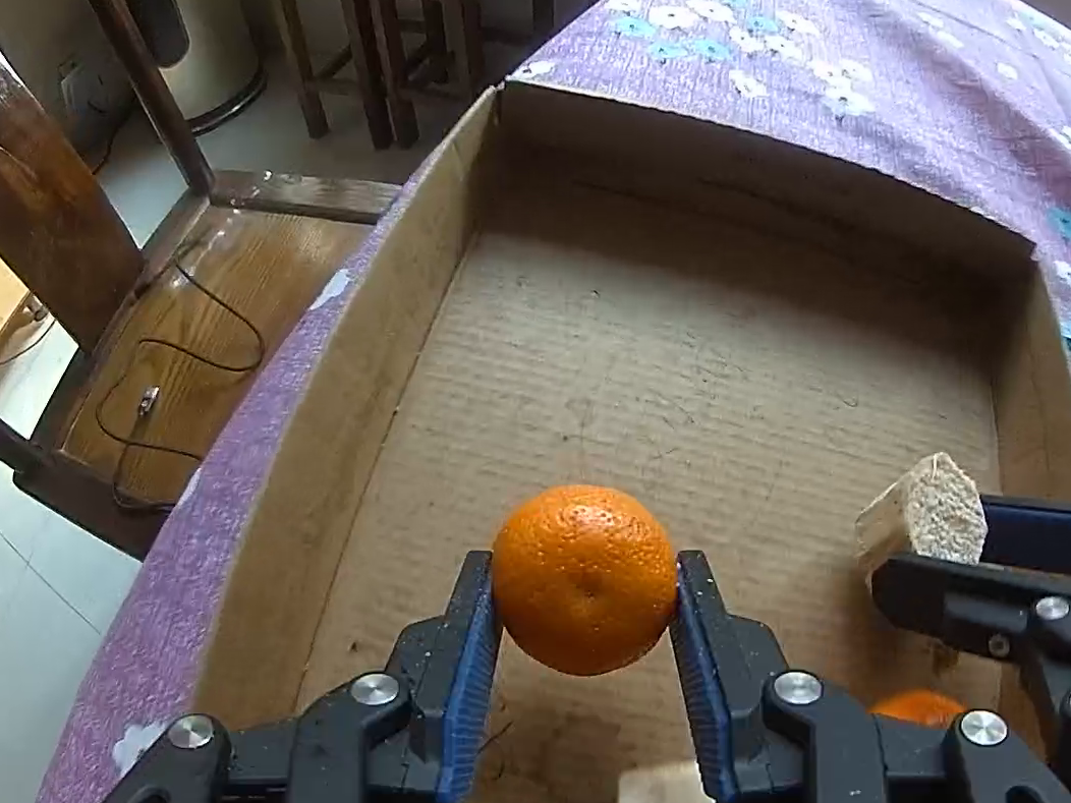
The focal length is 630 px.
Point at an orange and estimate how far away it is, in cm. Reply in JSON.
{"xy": [585, 575], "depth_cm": 10.1}
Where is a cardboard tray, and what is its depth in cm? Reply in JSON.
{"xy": [732, 328], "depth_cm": 19.1}
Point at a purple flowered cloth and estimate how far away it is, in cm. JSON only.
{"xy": [778, 19], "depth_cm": 31.0}
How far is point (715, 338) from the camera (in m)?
0.188
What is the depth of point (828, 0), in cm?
34.1
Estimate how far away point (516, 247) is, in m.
0.197
